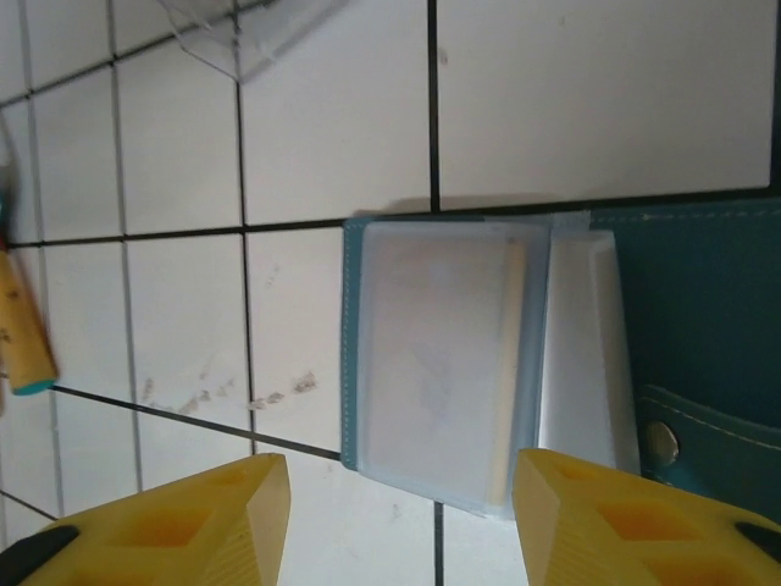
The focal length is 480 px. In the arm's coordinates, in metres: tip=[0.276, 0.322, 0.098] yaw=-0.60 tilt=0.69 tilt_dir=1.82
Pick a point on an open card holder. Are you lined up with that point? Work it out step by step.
Open card holder: at (696, 293)
Where the gripper would land if lowered vertically: (517, 398)
Error right in the image: about 0.048 m
Error up in the image: about 0.033 m
Image right, in the arm's axes = (cos(yaw), sin(yaw)) = (cos(-0.60), sin(-0.60)) = (0.825, -0.565)
Image up, in the arm's axes = (-sin(yaw), cos(yaw)) = (0.565, 0.825)
Move = error right * image right + error up * image up = 0.048 * (0.825, -0.565) + 0.033 * (0.565, 0.825) = (0.058, 0.000) m
Goal = tip + move = (0.276, 0.322) + (0.058, 0.000) = (0.334, 0.322) m
Distance to move = sqrt(0.058^2 + 0.000^2) = 0.058 m
Lined up (within 0.02 m)? 0.058 >= 0.02, so no
